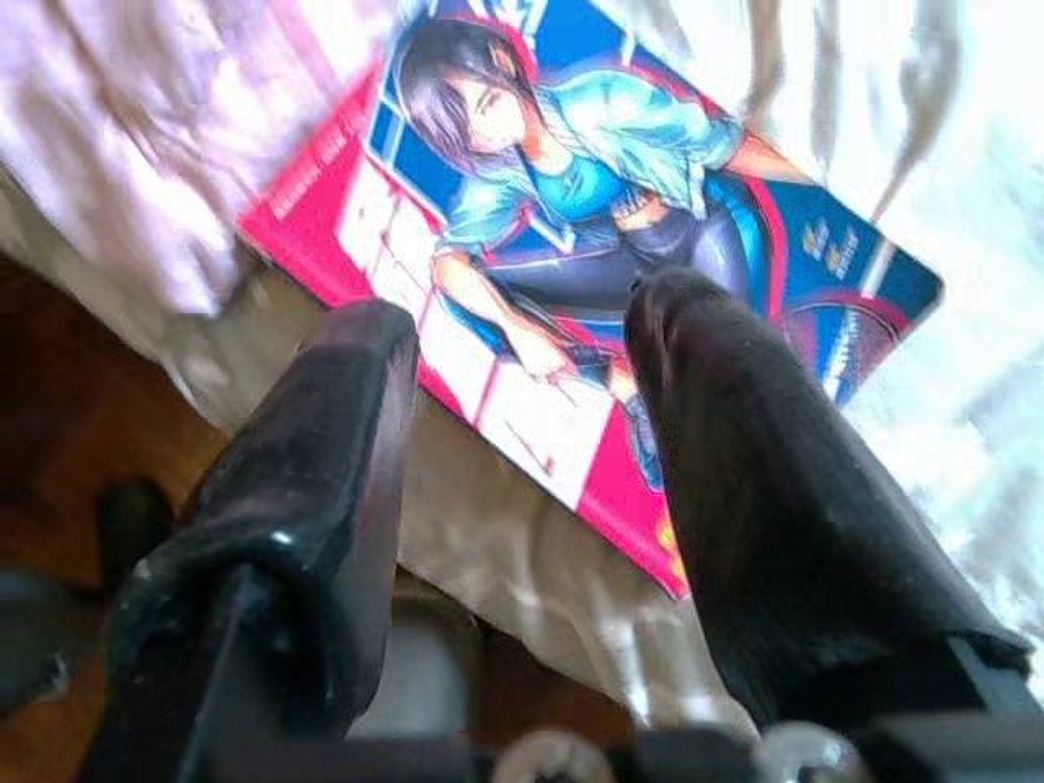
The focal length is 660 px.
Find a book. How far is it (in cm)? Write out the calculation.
Position in the image: (516, 167)
Edge pixels: (459, 416), (717, 106)
Apparent size = √((717 − 459)² + (416 − 106)²) = 403 px
True size ≈ 15.0 cm
Distance from the camera = focal length × true size ÷ apparent size = 660 × 15.0 ÷ 403 = 24.6 cm
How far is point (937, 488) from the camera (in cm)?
25.5
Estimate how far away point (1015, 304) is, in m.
0.253
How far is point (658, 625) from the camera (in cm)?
26.3
